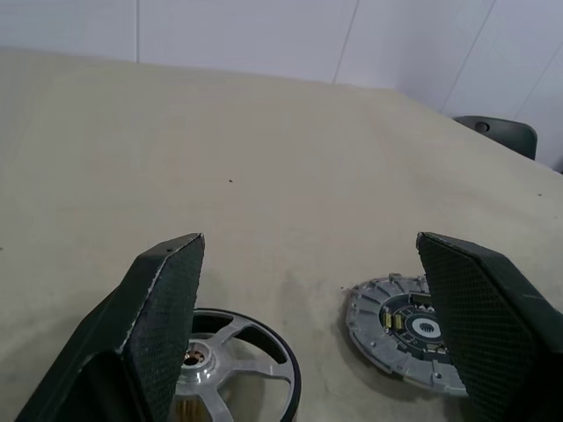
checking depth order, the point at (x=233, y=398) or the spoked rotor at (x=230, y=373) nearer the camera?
the spoked rotor at (x=230, y=373)

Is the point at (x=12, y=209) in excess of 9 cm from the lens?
yes

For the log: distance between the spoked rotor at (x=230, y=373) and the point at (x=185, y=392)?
roughly 1.6 cm

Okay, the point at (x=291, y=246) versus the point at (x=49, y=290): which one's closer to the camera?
the point at (x=49, y=290)

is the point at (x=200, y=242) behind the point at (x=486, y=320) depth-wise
yes

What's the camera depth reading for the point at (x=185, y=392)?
roughly 10.7 cm

